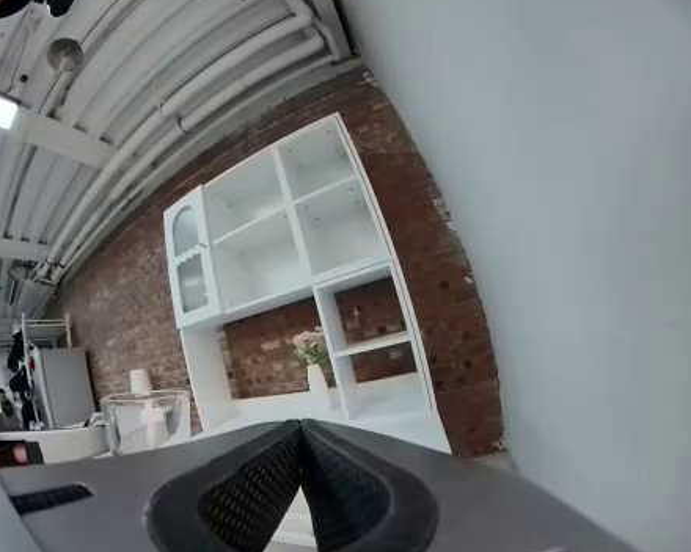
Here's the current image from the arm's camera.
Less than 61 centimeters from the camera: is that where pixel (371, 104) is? No.
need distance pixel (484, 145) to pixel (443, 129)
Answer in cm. 25.8 centimeters.
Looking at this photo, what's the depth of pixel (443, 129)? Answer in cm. 80.8 centimeters.
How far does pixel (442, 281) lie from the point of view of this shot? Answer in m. 1.037 meters.
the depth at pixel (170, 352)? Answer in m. 1.339 meters.
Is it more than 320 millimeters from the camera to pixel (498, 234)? Yes.
